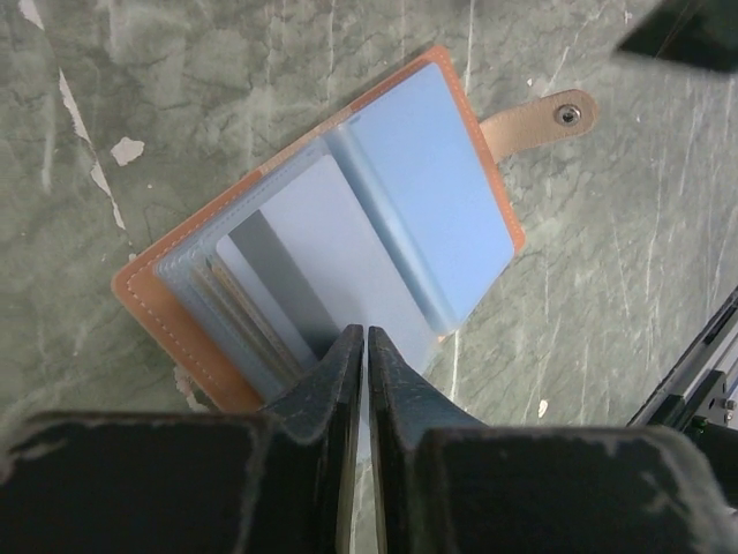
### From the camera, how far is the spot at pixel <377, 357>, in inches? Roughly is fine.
5 in.

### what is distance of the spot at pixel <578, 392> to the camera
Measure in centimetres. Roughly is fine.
29 cm.

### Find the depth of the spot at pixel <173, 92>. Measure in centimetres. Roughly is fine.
13 cm.

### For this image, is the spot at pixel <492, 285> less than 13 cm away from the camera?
No.

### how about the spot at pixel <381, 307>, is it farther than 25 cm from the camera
No.

